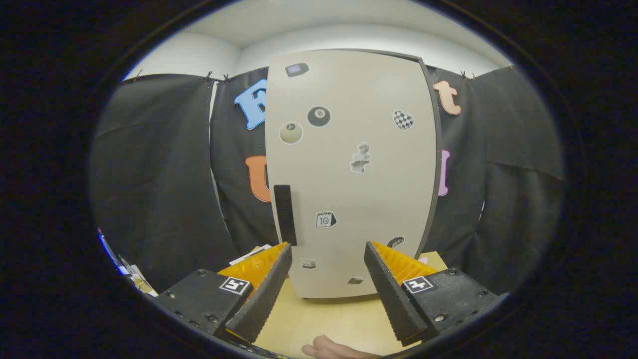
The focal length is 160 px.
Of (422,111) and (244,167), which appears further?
(244,167)

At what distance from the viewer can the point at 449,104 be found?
63.9 centimetres

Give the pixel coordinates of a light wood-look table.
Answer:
(324, 319)

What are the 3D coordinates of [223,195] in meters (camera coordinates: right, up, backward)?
(-0.658, -0.068, -0.920)

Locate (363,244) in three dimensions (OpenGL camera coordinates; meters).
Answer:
(0.085, -0.144, -0.323)

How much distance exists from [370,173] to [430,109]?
0.707 feet

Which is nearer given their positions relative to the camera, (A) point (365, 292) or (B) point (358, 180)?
(B) point (358, 180)

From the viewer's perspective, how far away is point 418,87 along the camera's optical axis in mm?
241

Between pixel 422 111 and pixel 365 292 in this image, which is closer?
pixel 422 111

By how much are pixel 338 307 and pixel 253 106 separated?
1.20 metres

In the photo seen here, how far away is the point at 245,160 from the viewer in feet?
2.77

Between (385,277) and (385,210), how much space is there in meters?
0.23

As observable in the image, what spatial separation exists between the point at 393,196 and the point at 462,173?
82.1 centimetres

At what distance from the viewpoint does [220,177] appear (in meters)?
0.88

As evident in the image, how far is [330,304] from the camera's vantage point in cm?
48.8

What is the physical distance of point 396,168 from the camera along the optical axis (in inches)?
11.16

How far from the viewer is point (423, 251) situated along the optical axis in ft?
2.87

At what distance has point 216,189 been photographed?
0.92 metres
